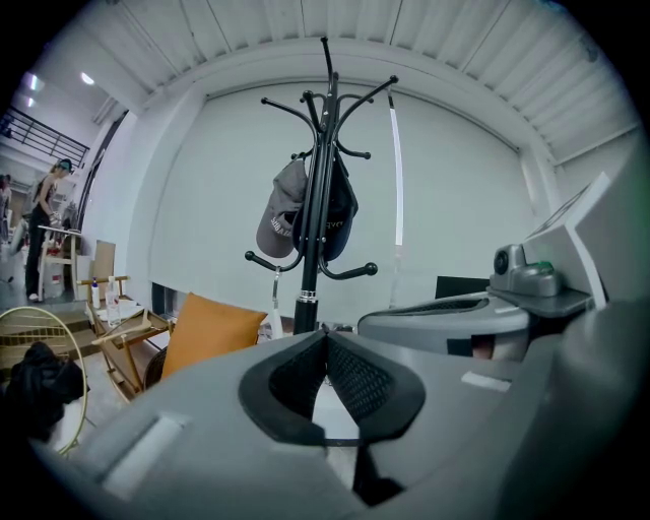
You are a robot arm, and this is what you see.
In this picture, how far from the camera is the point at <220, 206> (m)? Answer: 0.822 meters.
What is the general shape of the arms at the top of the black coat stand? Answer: Curved, with rounded ends
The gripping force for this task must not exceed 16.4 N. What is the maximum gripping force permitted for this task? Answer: 16.4 N
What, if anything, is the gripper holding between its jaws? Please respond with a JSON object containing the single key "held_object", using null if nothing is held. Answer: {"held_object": null}
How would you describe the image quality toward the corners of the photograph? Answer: Dark, with heavy vignetting
